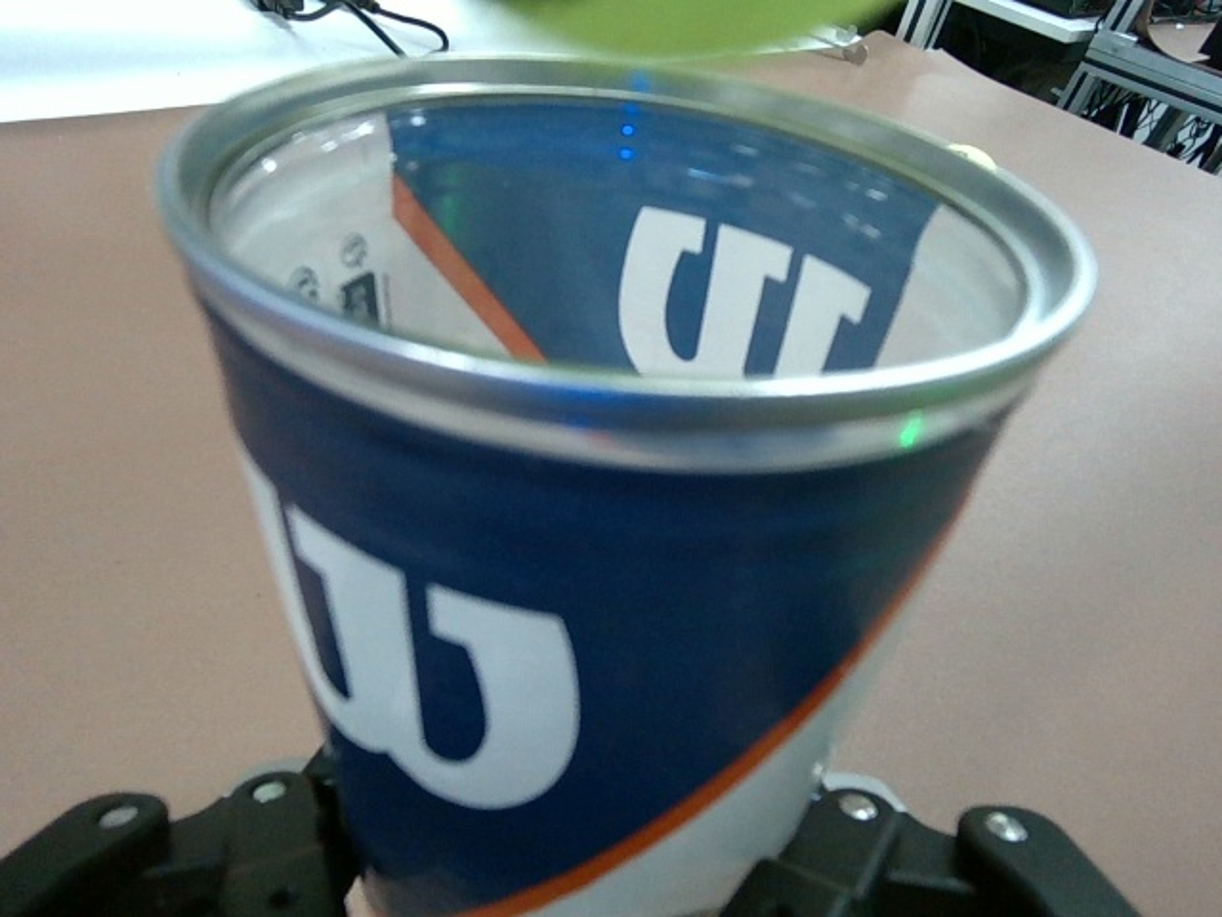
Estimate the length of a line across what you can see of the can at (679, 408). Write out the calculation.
True size ≈ 12.1 cm
Edges: (575, 64), (802, 811)
Apparent size = √((802 − 575)² + (811 − 64)²) = 781 px
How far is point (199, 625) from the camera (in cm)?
24.8
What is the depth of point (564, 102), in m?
0.13
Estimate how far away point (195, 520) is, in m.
0.28
